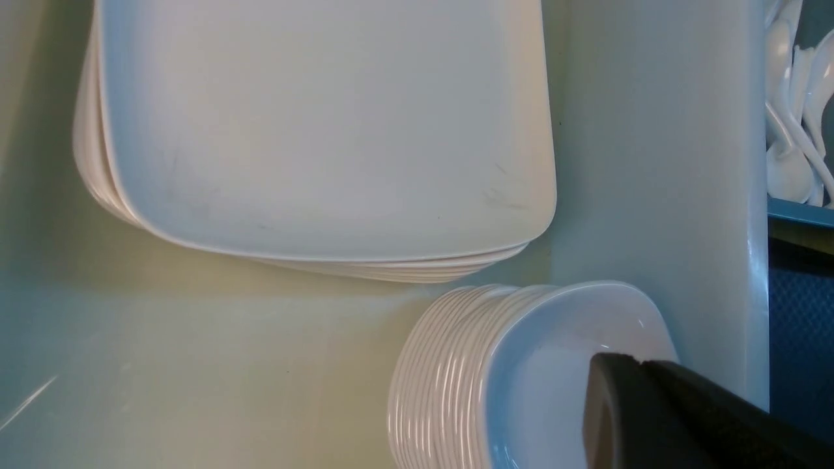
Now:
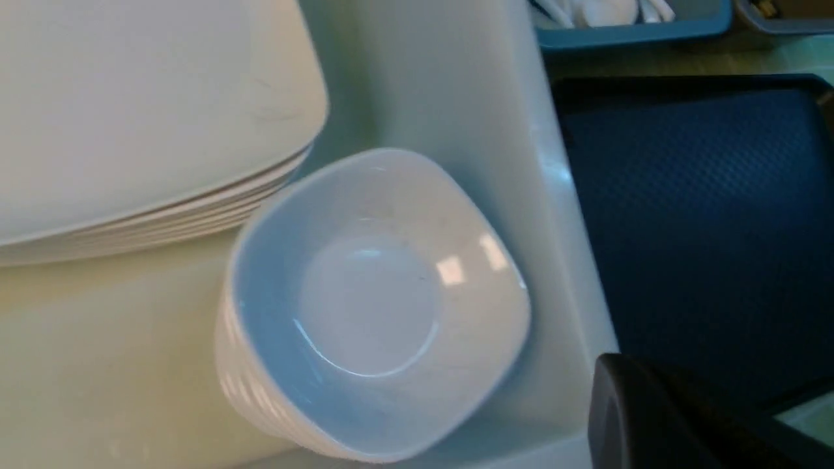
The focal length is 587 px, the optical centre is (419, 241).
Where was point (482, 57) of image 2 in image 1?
[722, 218]
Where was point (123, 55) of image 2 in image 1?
[403, 102]
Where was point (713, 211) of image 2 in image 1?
[814, 387]
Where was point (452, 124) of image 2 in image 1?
[658, 258]
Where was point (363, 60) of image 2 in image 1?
[566, 148]
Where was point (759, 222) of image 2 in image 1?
out of view
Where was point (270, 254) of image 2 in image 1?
[503, 349]
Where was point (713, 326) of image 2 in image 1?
out of view
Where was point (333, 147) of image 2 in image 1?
hidden
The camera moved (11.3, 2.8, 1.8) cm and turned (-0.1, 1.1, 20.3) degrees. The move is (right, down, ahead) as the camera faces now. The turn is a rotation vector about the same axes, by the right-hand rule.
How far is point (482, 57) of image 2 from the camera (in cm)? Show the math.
Match in image 1: (722, 218)
Lens distortion: small
Without the rotation = (722, 218) rotated by (0.1, -1.1, -20.3) degrees = (682, 116)
Parallax in x = 682 - 482 = 200 px
Pixels from centre = 682 - 419 = 263 px
Depth = (focal length × move right - pixels from centre × move ahead) / parallax = (587 × 11.3 - 263 × 1.8) / 200 = (6633.1 - 473.4) / 200 = 6159.7 / 200 = 30.8 cm
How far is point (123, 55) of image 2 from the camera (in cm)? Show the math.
Match in image 1: (403, 102)
Lens distortion: small
Without the rotation = (403, 102) rotated by (0.1, -1.1, -20.3) degrees = (344, 117)
Parallax in x = 344 - 123 = 221 px
Pixels from centre = 344 - 419 = -75 px
Depth = (focal length × move right - pixels from centre × move ahead) / parallax = (587 × 11.3 - (-75) × 1.8) / 221 = (6633.1 - (-135)) / 221 = 6768.1 / 221 = 30.6 cm
